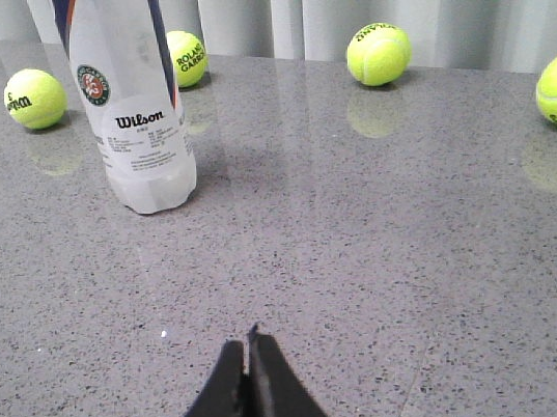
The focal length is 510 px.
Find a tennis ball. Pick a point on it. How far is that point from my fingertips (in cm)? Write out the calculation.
Where the fingertips would meet: pixel (253, 377), depth ≈ 11.7 cm
Tennis ball: pixel (379, 52), depth ≈ 55.2 cm
Ahead = object depth − fingertip depth = 55.2 − 11.7 = 43.5 cm
Right of the fingertips ≈ 14.6 cm
Down from the fingertips ≈ -23.0 cm
Distance = √(ahead² + right² + down²) = √(43.5² + 14.6² + (-23.0)²) = 51.3 cm
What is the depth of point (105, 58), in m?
0.346
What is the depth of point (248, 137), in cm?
52.7
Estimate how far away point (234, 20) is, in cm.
73.0
